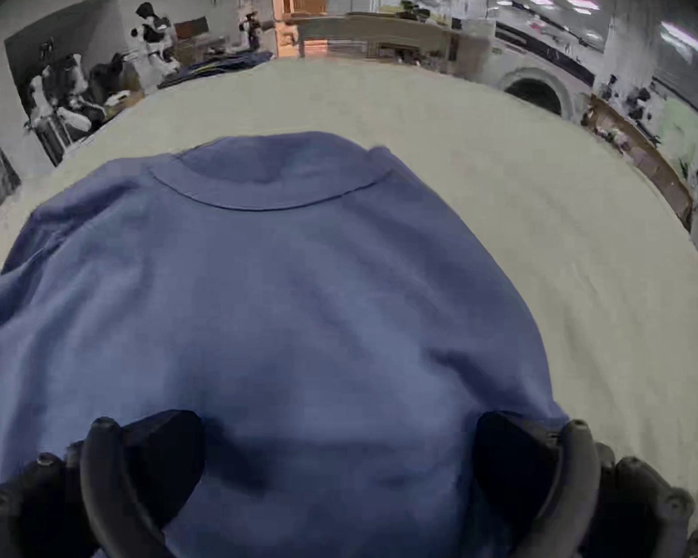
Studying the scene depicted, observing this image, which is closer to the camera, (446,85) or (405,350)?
(405,350)

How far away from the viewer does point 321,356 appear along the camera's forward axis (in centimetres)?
13.7

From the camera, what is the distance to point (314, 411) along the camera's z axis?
0.12 metres

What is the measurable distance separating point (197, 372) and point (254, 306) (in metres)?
0.05

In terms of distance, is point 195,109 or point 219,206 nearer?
point 219,206

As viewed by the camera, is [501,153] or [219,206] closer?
[219,206]

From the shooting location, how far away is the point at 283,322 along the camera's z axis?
5.63 inches

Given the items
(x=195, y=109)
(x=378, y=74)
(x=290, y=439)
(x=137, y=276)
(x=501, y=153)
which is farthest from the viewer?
(x=378, y=74)

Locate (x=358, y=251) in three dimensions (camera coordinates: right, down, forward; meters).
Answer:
(0.006, -0.017, 0.162)

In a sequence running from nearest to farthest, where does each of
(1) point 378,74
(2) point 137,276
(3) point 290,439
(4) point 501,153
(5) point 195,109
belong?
(3) point 290,439 < (2) point 137,276 < (4) point 501,153 < (5) point 195,109 < (1) point 378,74

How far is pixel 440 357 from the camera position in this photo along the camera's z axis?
0.14 m

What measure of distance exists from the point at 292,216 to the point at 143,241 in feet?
0.41

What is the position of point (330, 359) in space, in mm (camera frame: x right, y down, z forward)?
(-10, 45, 136)

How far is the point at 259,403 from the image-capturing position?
0.404 feet

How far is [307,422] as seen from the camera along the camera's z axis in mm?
121

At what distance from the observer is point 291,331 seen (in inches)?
5.56

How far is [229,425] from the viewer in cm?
11.6

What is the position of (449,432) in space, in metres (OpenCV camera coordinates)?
(0.061, 0.089, 0.123)

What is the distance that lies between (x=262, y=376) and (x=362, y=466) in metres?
0.08

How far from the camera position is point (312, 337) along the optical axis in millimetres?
141

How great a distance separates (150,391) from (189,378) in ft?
0.10

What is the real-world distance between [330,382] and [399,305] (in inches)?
2.42

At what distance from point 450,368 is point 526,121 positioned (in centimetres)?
46.7
